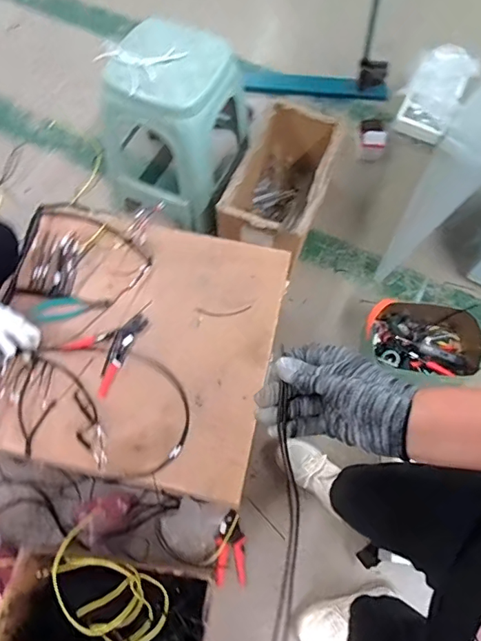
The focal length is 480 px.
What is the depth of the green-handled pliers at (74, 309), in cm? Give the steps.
Opposite edges: (26, 314), (111, 302)
Physical span parallel to the image plane ≈ 20.4 cm
Span in pixels = √((111 − 26)² + (314 − 302)²) = 86 px
Distance from the camera = focal length × physical span / span in pixels = 480 × 20.4 / 86 = 113.9 cm
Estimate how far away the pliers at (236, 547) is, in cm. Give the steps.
Opposite edges: (231, 509), (218, 586)
Physical span parallel to the image plane ≈ 19.2 cm
Span in pixels = √((231 − 218)² + (586 − 509)²) = 78 px
Distance from the camera = focal length × physical span / span in pixels = 480 × 19.2 / 78 = 118.2 cm
